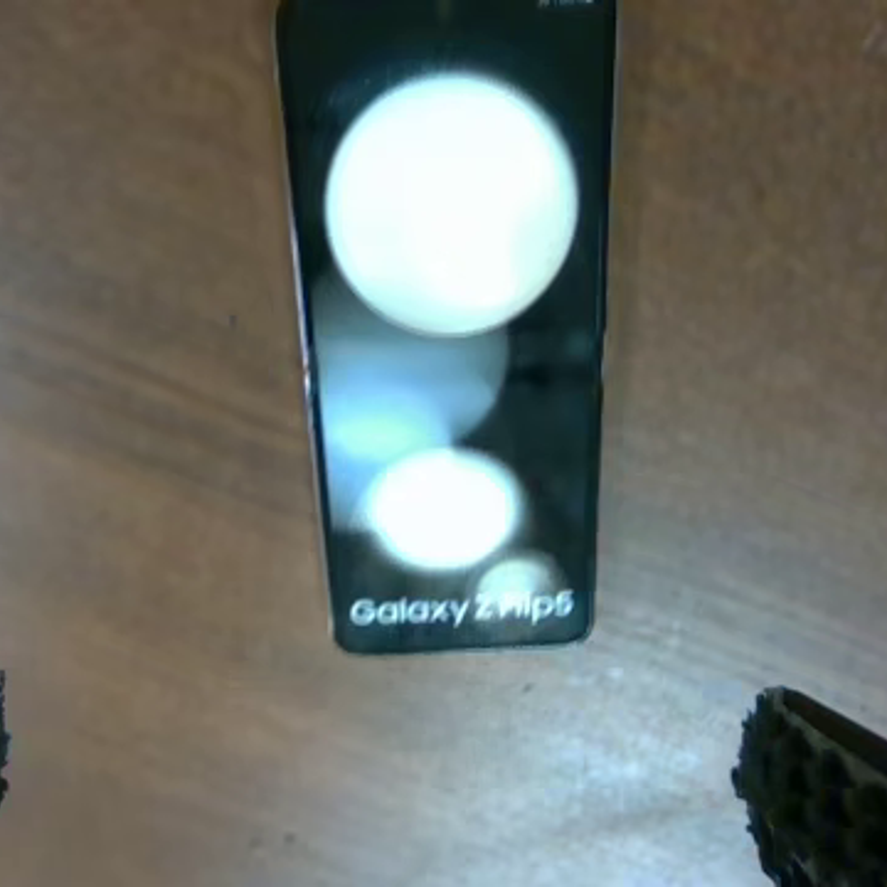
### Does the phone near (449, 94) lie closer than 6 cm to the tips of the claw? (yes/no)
No

